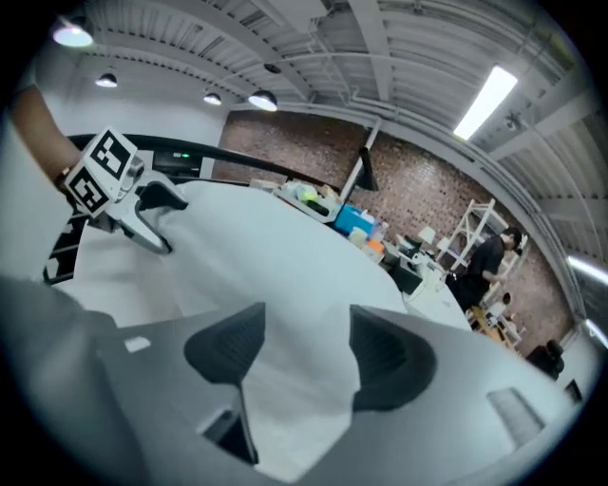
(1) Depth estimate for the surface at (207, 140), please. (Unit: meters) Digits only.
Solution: 4.289
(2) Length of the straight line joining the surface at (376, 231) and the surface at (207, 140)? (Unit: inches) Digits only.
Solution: 260.0
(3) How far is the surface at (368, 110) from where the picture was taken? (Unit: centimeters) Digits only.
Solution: 211.0
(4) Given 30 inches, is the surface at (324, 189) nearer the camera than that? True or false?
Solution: False
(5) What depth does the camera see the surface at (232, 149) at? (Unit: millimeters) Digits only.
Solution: 4418
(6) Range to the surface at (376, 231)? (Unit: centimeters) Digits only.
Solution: 92.9
